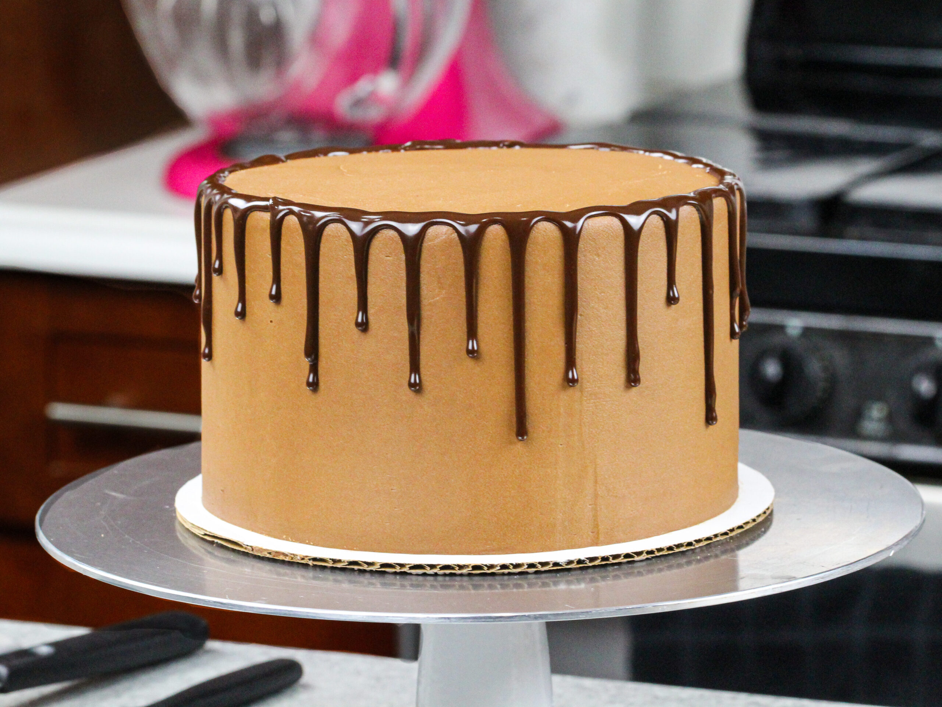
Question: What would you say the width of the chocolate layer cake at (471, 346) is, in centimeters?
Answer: 18 cm

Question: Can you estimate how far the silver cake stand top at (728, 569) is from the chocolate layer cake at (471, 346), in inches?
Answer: 5 in

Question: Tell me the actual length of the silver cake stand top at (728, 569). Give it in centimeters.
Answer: 30 cm

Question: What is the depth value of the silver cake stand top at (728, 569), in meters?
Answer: 0.75 m

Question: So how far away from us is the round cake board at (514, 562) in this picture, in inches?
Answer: 30 in

